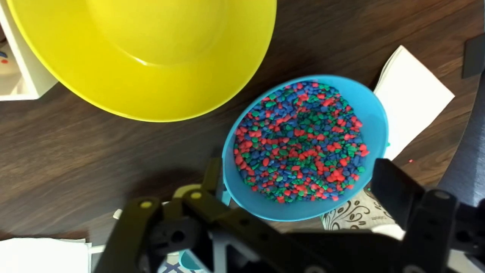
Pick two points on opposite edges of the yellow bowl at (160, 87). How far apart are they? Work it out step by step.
Physical size ≈ 16.3 cm
Opposite edges: (40, 61), (262, 61)
Size in pixels = 262 - 40 = 222 px
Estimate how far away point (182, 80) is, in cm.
26.5
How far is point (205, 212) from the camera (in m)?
0.103
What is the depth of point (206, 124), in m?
0.318
